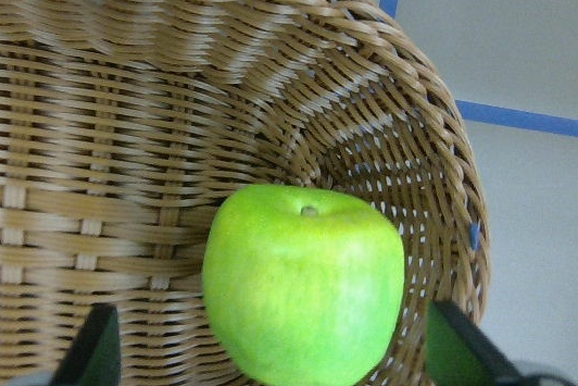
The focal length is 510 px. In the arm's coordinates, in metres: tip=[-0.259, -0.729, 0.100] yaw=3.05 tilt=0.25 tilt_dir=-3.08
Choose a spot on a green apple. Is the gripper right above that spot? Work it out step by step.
Green apple: pixel (303, 269)
Where the gripper would land: (245, 282)
Error right in the image ≈ 0.020 m
Error up in the image ≈ 0.006 m
Image right, in the arm's axes = (cos(yaw), sin(yaw)) = (cos(3.05), sin(3.05)) = (-0.996, 0.091)
Image up, in the arm's axes = (-sin(yaw), cos(yaw)) = (-0.091, -0.996)
Move = error right × image right + error up × image up = 0.020 × (-0.996, 0.091) + 0.006 × (-0.091, -0.996) = (-0.020, -0.004) m
Target = tip + move = (-0.259, -0.729) + (-0.020, -0.004) = (-0.279, -0.733) m
Distance to move = √((-0.020)² + (-0.004)²) = 0.02040 m
Lined up (within 0.02 m)? 0.02040 ≥ 0.02, so no
